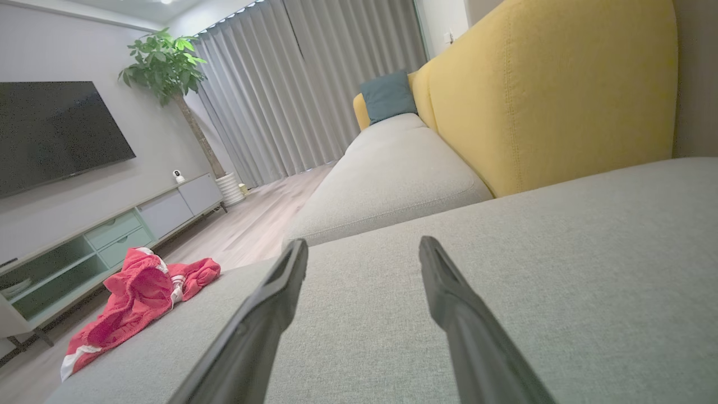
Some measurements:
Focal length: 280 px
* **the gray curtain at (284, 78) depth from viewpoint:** 139.2 inches.
